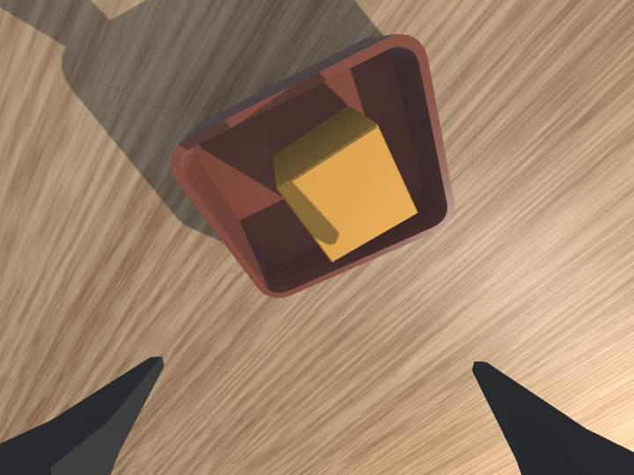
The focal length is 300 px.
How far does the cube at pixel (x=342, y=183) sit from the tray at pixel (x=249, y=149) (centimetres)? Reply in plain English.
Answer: Going straight from the tray at pixel (x=249, y=149) to the cube at pixel (x=342, y=183) covers 4.8 centimetres.
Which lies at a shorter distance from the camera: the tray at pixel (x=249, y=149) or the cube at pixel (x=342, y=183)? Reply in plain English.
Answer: Comparing the tray at pixel (x=249, y=149) and the cube at pixel (x=342, y=183), the smaller distance from the camera belongs to the cube.
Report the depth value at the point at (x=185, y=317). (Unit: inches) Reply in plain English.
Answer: The point at (x=185, y=317) lies at roughly 6.7 inches from the camera.
